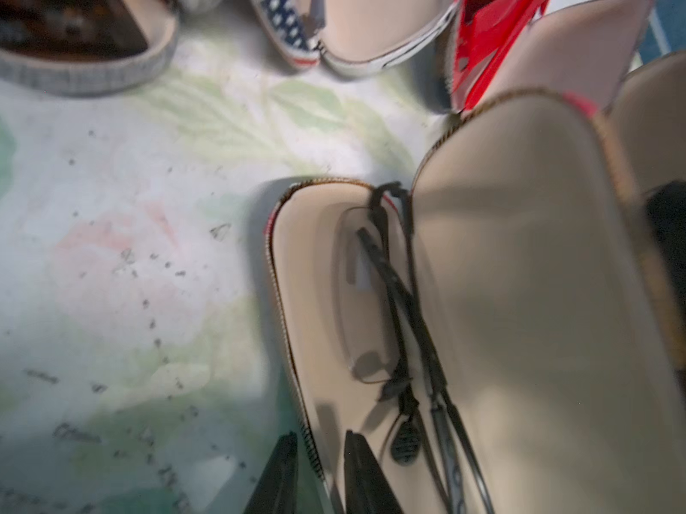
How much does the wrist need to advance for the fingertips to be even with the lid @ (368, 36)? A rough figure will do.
~8 cm
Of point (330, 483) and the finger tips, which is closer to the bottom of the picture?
Point (330, 483)
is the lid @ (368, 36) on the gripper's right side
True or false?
True
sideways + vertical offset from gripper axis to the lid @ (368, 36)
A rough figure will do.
Right by 2 cm, then up by 11 cm
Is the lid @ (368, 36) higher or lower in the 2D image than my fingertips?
Higher
